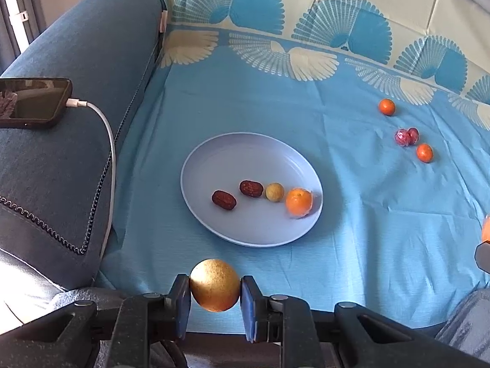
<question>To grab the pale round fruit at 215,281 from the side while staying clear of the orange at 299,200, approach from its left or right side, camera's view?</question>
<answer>Left.</answer>
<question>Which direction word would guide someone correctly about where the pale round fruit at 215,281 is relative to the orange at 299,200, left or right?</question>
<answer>Left.</answer>
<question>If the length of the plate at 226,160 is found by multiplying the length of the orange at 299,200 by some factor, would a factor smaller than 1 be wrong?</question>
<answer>Yes.</answer>
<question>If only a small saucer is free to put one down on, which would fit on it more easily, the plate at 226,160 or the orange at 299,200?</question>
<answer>The orange.</answer>
